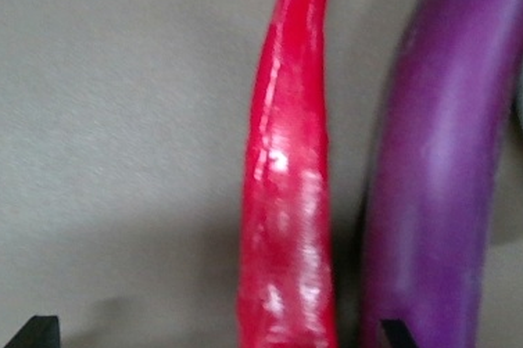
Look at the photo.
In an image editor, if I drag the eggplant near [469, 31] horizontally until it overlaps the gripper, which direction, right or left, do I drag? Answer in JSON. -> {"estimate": "left"}
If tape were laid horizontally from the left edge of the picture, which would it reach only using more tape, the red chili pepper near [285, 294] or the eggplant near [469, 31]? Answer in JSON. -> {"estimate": "the eggplant"}
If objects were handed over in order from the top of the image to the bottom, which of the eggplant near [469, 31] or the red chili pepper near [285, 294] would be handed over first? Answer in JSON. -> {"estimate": "the eggplant"}
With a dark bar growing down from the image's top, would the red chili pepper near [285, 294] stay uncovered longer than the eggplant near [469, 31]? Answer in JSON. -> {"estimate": "yes"}
